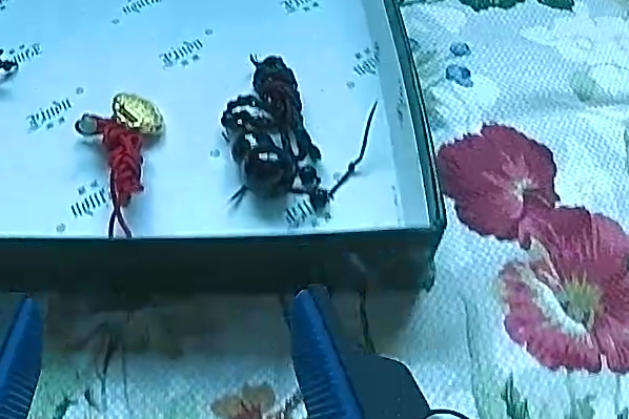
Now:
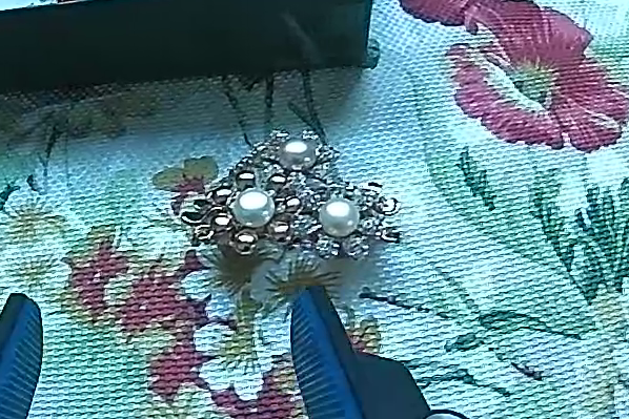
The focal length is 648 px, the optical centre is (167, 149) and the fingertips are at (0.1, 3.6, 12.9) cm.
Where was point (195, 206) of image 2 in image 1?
out of view
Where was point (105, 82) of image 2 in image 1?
[161, 292]
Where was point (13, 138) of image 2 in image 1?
[68, 345]
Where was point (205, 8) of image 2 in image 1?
[273, 248]
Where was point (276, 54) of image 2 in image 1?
[336, 281]
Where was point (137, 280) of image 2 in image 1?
out of view
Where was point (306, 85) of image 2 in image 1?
[362, 308]
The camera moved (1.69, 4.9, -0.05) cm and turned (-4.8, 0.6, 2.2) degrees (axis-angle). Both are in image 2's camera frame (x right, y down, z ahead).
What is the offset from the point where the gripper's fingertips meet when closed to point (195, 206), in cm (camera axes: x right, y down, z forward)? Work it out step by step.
Match in image 1: out of view, so can't triangulate
Depth ~ 16.4 cm
Right of the camera = (x - centre x) * depth / focal length = (195 - 167) * 16.4 / 648 = 0.7 cm
Down from the camera = (y - centre y) * depth / focal length = (206 - 149) * 16.4 / 648 = 1.4 cm
Offset = (right, down, depth) - fingertips = (0.7, 1.4, 16.4) - (0.1, 3.6, 12.9) = (0.6, -2.2, 3.5) cm
Between the fingers? no
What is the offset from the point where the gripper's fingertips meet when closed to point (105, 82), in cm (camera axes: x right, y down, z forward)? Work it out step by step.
Match in image 1: (161, 292)
Lens distortion: small
Corrected for the turn = (161, 292) rotated by (4.8, -0.6, -2.2) degrees = (159, 236)
Disparity in y = 236 - 82 = 154 px
Pixels from centre = 236 - 149 = 87 px
Depth = (focal length * move down - pixels from centre * move ahead) / disparity = (648 * 4.9 - 87 * (-0.05)) / 154 = (3175.2 - (-4.35)) / 154 = 3179.55 / 154 = 20.6 cm
Right of the camera = (x - centre x) * depth / focal length = (105 - 167) * 20.6 / 648 = -2.0 cm
Down from the camera = (y - centre y) * depth / focal length = (82 - 149) * 20.6 / 648 = -2.1 cm
Offset = (right, down, depth) - fingertips = (-2.0, -2.1, 20.6) - (0.1, 3.6, 12.9) = (-2.1, -5.7, 7.7) cm
Between the fingers? no
